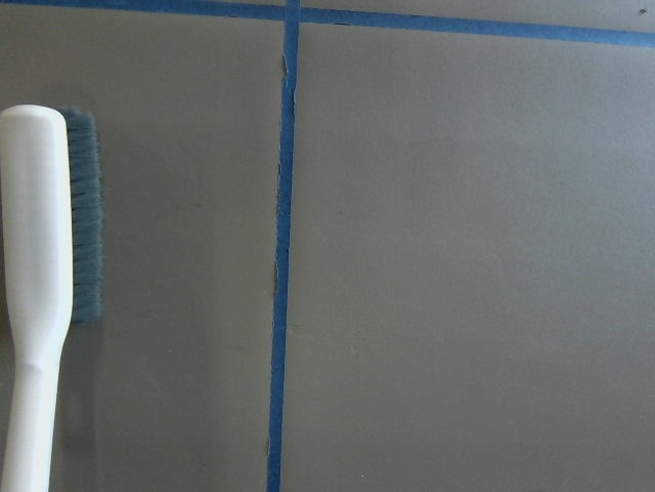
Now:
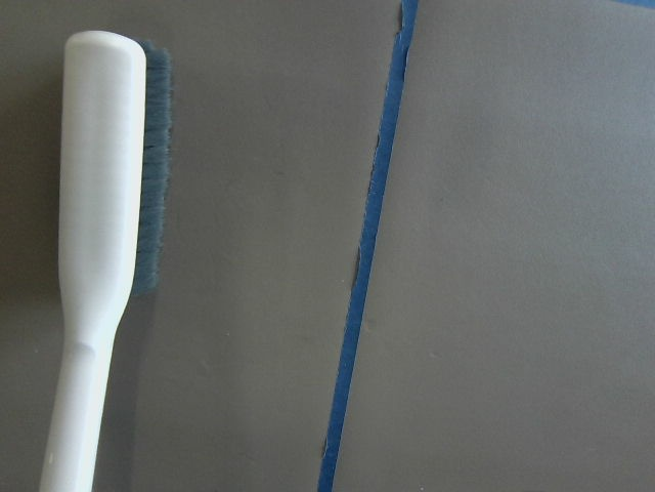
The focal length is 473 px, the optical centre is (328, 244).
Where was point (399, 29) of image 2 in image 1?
[285, 75]
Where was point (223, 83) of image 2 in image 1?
[142, 135]
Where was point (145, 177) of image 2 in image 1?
[82, 221]
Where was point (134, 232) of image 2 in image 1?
[69, 266]
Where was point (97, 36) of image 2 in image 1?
[25, 109]
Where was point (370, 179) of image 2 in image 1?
[277, 202]
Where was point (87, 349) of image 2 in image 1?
[35, 368]
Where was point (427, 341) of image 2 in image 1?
[346, 338]
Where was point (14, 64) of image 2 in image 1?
out of view
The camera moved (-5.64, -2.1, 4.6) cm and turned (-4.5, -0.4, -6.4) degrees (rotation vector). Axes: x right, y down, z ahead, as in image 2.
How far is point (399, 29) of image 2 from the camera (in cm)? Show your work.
Same point in image 1: (285, 75)
Lens distortion: small
Corrected for the turn = (285, 75) rotated by (4.5, 0.4, 6.4) degrees = (309, 28)
Shift in x = 309 - 399 = -90 px
Pixels from centre = 309 - 328 = -19 px
Depth = (focal length * move right - pixels from centre * move ahead) / shift = (473 * (-5.64) - (-19) * 4.6) / (-90) = (-2667.72 - (-87.4)) / (-90) = -2580.32 / (-90) = 28.7 cm
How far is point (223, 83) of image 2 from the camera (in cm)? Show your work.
Same point in image 1: (142, 135)
Lens distortion: small
Corrected for the turn = (142, 135) rotated by (4.5, 0.4, 6.4) degrees = (157, 75)
Shift in x = 157 - 223 = -66 px
Pixels from centre = 157 - 328 = -171 px
Depth = (focal length * move right - pixels from centre * move ahead) / shift = (473 * (-5.64) - (-171) * 4.6) / (-66) = (-2667.72 - (-786.6)) / (-66) = -1881.12 / (-66) = 28.5 cm
